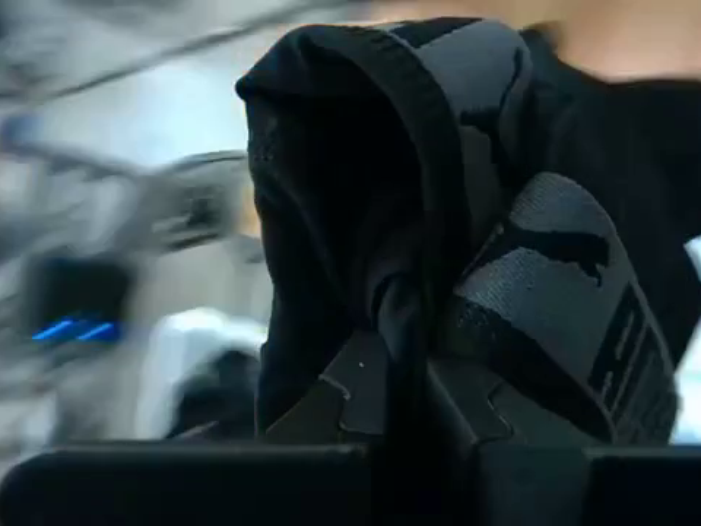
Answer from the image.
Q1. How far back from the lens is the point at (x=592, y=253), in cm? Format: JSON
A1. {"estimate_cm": 10.7}

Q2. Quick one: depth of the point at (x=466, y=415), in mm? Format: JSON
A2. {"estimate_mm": 63}

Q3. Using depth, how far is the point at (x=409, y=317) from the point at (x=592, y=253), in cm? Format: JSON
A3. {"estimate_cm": 4.6}

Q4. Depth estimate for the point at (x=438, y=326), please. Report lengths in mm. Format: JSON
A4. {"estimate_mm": 95}

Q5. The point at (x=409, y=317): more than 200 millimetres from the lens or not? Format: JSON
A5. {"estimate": false}

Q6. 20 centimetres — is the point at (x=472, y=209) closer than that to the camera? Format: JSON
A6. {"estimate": true}

